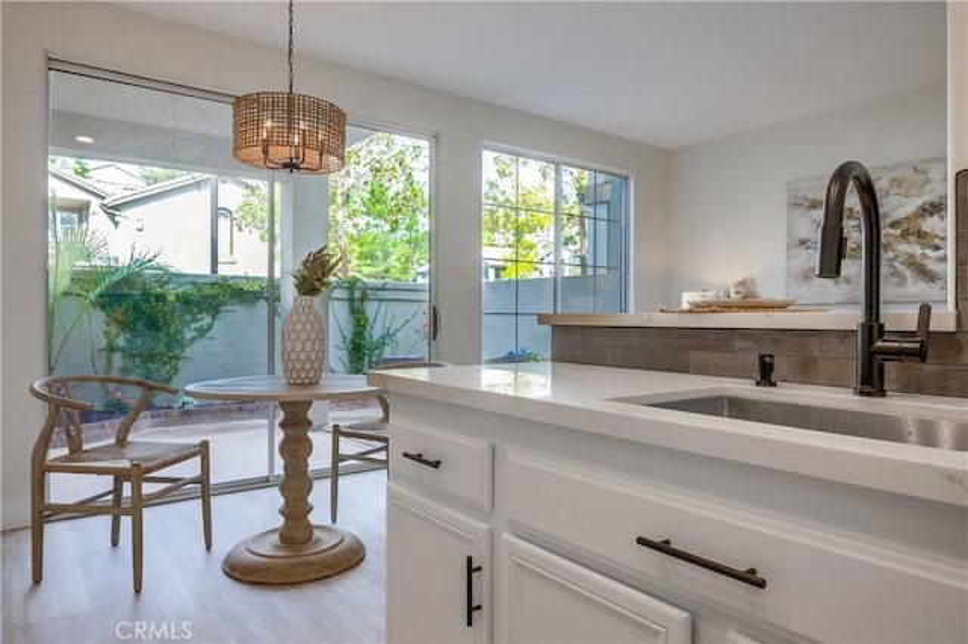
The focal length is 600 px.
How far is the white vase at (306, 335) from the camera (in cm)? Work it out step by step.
Opposite edges: (303, 295), (303, 385)
Real span: about 37.2 cm
Apparent span = 385 - 295 = 90 px
Depth = focal length * real span / apparent span = 600 * 37.2 / 90 = 248.0 cm
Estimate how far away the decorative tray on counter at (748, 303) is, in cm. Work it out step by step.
Opposite edges: (688, 305), (794, 303)
Real span: about 26.1 cm
Apparent span = sqrt((794 - 688)^2 + (305 - 303)^2) = 106 px
Depth = focal length * real span / apparent span = 600 * 26.1 / 106 = 147.7 cm
